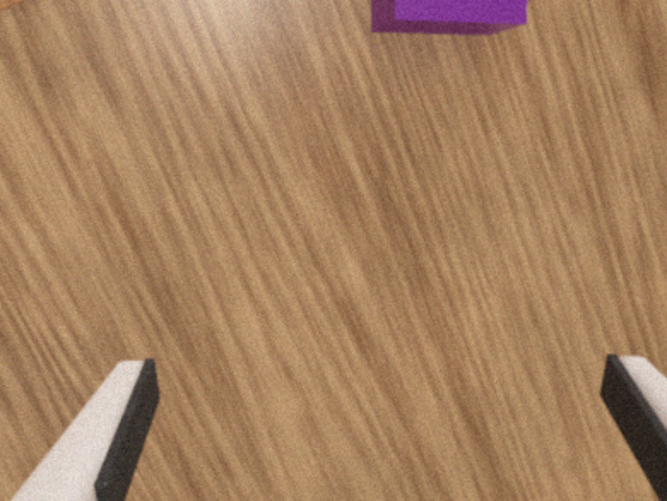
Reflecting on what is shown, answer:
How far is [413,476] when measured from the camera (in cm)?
31.3

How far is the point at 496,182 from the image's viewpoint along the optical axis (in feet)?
0.98

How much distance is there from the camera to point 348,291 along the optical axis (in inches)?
11.43

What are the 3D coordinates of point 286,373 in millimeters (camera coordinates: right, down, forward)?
(-20, 53, 290)

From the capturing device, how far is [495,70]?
11.38 inches

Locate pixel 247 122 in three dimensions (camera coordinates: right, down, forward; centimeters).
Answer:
(-3.5, -5.2, 26.8)

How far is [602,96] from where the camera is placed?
0.30 metres

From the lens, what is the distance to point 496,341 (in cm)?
31.1

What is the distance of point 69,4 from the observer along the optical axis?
246mm

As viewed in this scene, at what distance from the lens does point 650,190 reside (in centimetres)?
31.6

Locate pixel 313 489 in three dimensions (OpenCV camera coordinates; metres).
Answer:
(-0.009, 0.107, 0.302)

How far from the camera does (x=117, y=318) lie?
0.885 ft
